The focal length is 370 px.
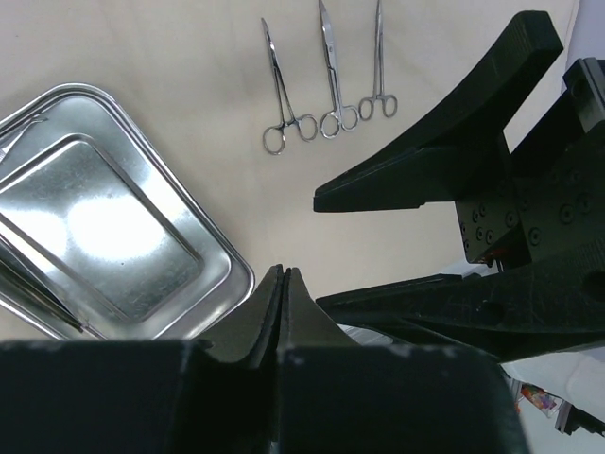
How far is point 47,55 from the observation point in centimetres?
26.8

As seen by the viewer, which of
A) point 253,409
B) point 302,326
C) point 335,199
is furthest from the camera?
point 335,199

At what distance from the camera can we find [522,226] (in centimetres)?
15.0

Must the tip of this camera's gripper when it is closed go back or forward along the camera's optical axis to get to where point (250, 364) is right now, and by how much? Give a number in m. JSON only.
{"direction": "back", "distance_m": 0.093}

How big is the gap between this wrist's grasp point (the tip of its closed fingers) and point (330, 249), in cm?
31.7

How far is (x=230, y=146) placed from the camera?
1.173 ft

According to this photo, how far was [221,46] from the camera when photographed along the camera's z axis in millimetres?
324

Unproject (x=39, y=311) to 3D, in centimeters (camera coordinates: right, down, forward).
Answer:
(-21.0, 6.5, 29.6)

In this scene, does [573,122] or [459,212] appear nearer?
[573,122]

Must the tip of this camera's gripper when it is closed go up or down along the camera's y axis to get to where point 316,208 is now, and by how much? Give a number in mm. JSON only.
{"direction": "up", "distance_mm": 29}

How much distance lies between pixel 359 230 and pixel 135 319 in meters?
0.28

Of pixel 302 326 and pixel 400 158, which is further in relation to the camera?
pixel 400 158

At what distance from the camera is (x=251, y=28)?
1.090 ft

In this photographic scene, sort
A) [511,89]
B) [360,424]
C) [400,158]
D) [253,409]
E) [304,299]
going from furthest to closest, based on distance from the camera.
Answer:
[400,158], [511,89], [304,299], [253,409], [360,424]

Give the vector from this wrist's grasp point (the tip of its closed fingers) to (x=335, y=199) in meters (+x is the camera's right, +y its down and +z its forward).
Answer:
(0.023, -0.034, 0.044)

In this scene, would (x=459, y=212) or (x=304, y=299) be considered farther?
(x=459, y=212)

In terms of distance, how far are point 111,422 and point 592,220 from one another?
13.8 centimetres

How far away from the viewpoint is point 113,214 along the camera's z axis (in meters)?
0.33

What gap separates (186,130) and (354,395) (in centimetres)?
33.7

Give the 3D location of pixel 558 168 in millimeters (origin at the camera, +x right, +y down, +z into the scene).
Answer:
(90, -22, 128)

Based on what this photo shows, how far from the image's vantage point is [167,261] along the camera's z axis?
1.194 feet

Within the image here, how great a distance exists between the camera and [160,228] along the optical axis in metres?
0.35

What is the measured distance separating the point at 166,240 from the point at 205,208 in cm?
4.8

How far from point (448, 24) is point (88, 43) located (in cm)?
39.0

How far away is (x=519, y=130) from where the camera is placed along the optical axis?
0.58 m

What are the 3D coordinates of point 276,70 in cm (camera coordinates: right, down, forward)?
(-2.3, -15.4, 35.6)

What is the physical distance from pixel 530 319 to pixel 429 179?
88mm
